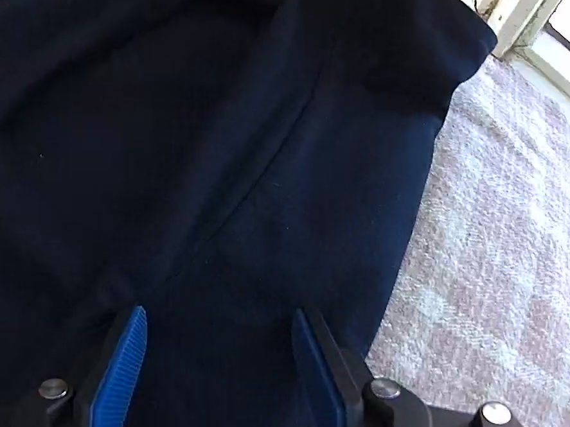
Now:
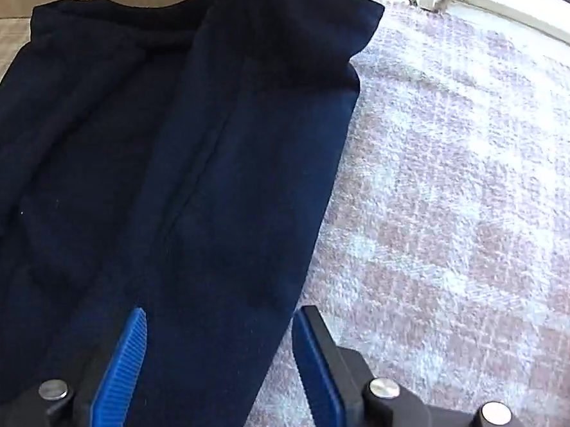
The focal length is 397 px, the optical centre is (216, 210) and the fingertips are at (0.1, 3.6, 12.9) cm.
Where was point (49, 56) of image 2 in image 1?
out of view
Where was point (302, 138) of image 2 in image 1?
[390, 159]
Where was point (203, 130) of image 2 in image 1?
[273, 115]
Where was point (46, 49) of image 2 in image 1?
out of view
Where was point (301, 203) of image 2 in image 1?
[386, 234]
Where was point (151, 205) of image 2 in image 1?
[200, 192]
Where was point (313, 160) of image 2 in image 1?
[401, 186]
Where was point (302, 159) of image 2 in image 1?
[389, 184]
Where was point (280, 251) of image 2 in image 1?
[351, 294]
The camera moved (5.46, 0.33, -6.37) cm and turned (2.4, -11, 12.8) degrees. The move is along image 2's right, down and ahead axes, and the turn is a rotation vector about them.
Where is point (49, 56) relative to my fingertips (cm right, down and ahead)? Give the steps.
Match in image 1: out of view, so can't triangulate
Depth ≈ 27.5 cm
Right of the camera ≈ -13.1 cm
Down from the camera ≈ -12.1 cm
Offset = (right, down, depth) − fingertips = (-13.1, -12.1, 27.5) − (0.1, 3.6, 12.9) = (-13.2, -15.7, 14.6) cm
Is that point where the fingertips would close? no
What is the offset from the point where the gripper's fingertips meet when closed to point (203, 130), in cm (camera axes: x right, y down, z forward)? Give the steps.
Match in image 1: (273, 115)
Lens distortion: small
Corrected for the turn = (273, 115) rotated by (-2.4, 11, -12.8) degrees = (330, 110)
Parallax in x = 330 − 203 = 127 px
Pixels from centre = 330 − 216 = 114 px
Depth = (focal length × move right − pixels from centre × move ahead) ÷ parallax = (397 × 5.46 − 114 × (-6.37)) ÷ 127 = (2167.62 − (-726.18)) ÷ 127 = 2893.8 ÷ 127 = 22.8 cm
Right of the camera = (x − centre x) × depth ÷ focal length = (203 − 216) × 22.8 ÷ 397 = -0.7 cm
Down from the camera = (y − centre y) × depth ÷ focal length = (130 − 210) × 22.8 ÷ 397 = -4.6 cm
Offset = (right, down, depth) − fingertips = (-0.7, -4.6, 22.8) − (0.1, 3.6, 12.9) = (-0.8, -8.2, 9.9) cm
Is that point where the fingertips would close? no
